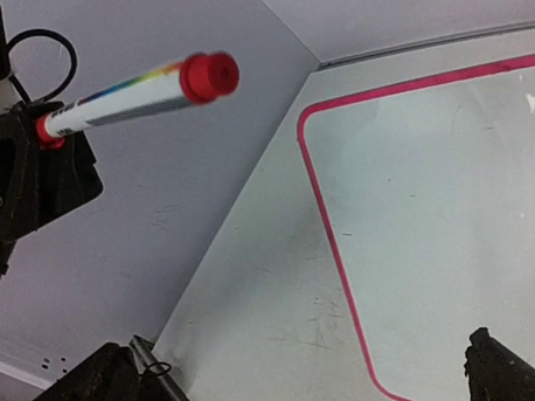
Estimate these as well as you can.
Query: What gripper opening do I need for the red cap at (x=208, y=77)?
Result: 12 millimetres
Query: What depth would a depth sensor at the camera report for the red cap at (x=208, y=77)?
Result: 78 millimetres
